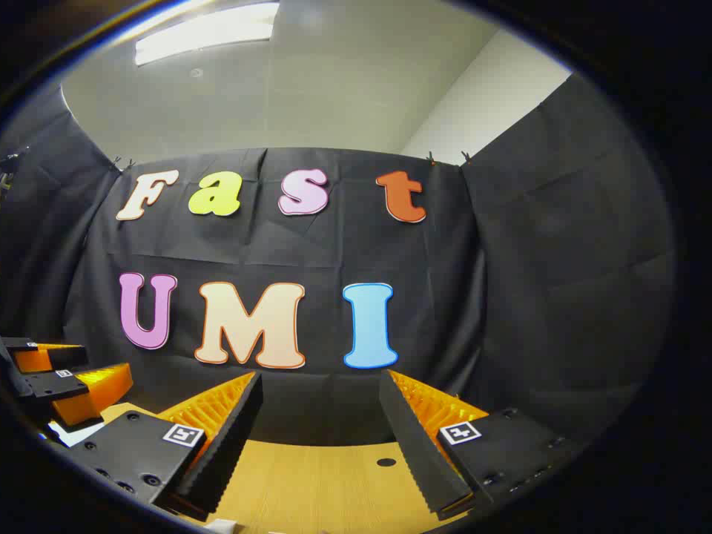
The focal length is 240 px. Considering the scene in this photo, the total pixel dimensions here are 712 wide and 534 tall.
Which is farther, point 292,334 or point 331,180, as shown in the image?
point 331,180

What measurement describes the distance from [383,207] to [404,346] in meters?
0.58

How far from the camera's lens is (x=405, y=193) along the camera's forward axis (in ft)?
3.08

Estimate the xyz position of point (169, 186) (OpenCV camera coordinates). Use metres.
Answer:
(-0.842, -0.443, 0.788)

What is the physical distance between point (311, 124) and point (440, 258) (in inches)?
79.07

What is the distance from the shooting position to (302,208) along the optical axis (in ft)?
2.80

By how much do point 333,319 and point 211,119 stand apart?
246.9cm

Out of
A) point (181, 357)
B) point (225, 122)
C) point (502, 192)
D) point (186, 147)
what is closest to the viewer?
point (181, 357)

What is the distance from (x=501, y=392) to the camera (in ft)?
1.99

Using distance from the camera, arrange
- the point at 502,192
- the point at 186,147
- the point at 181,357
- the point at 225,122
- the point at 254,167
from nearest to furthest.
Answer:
1. the point at 181,357
2. the point at 502,192
3. the point at 254,167
4. the point at 225,122
5. the point at 186,147

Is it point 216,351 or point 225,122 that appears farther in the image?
point 225,122

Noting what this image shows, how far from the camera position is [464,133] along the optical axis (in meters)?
1.22

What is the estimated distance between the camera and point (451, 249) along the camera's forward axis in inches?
33.87

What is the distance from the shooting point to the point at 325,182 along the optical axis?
91.2 centimetres

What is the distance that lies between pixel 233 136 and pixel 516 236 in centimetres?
265.7

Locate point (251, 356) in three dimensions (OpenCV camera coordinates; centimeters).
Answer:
(-32.2, 32.1, 64.5)

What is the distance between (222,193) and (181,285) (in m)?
0.46

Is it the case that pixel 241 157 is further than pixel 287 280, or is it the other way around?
pixel 241 157

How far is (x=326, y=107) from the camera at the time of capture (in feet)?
5.58

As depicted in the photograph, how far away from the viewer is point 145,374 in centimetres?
51.1

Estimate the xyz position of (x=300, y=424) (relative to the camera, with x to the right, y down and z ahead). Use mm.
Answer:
(-157, 573, 588)

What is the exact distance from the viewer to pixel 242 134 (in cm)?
193.1

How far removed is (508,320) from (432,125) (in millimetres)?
1825
